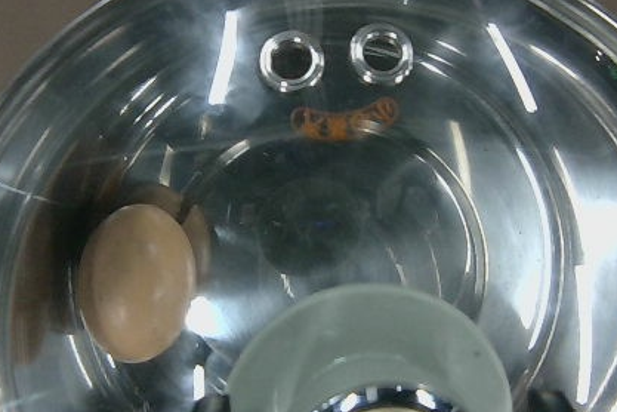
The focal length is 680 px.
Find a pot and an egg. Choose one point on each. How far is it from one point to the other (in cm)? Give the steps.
Pot: at (370, 101), depth ≈ 27.0 cm
Egg: at (136, 277), depth ≈ 25.0 cm
Gap across the image ≈ 10.9 cm
Depth gap = 27.0 - 25.0 = 2.0 cm
Distance = √(gap across the image² + depth gap²) = √(10.9² + 2.0²) = 11.1 cm
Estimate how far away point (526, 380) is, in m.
0.284
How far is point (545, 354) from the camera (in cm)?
27.9
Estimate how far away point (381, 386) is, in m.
0.145
